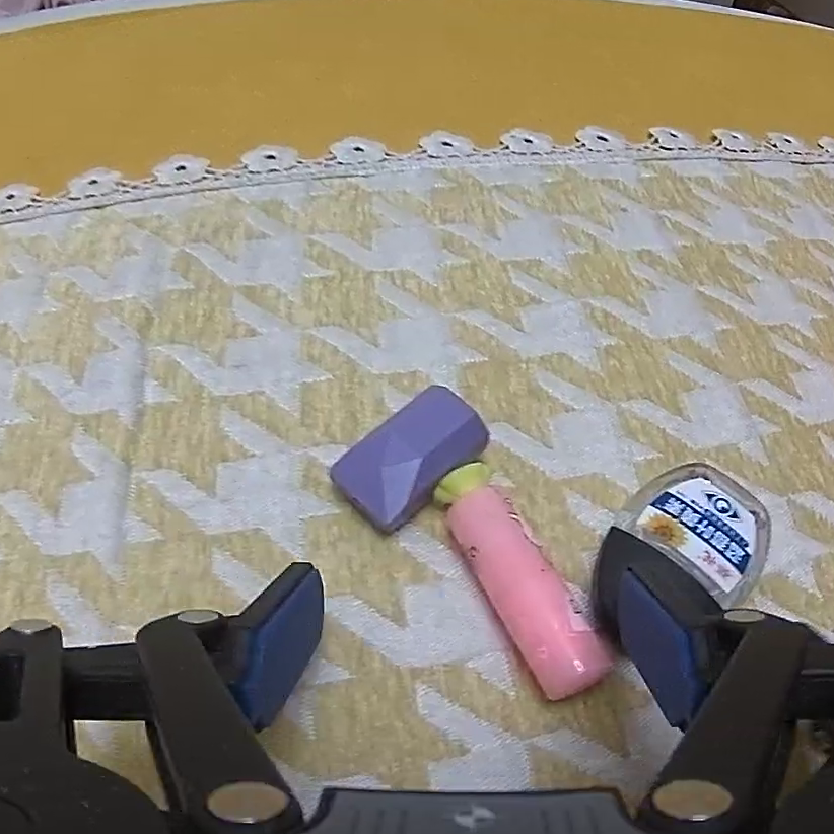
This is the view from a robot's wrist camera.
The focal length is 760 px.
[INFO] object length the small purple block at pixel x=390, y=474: 0.038 m
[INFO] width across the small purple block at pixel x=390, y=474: 0.021 m
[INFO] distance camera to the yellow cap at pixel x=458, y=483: 0.182 m
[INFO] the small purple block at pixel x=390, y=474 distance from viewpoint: 0.183 m
